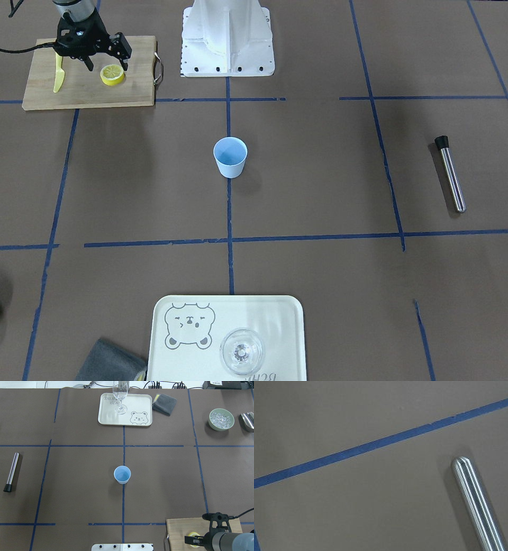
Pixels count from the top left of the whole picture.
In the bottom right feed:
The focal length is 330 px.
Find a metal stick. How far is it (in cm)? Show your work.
Location: (487, 536)
Opposite edges: (479, 541), (501, 533)
Span in the image = √((501 − 479)² + (541 − 533)²) = 23 px
True span ≈ 2.7 cm
Distance from the camera = focal length × true span ÷ span in the image = 330 × 2.7 ÷ 23 = 38.7 cm
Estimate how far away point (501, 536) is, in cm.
39.7
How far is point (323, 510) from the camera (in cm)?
37.1
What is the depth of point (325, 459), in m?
0.38
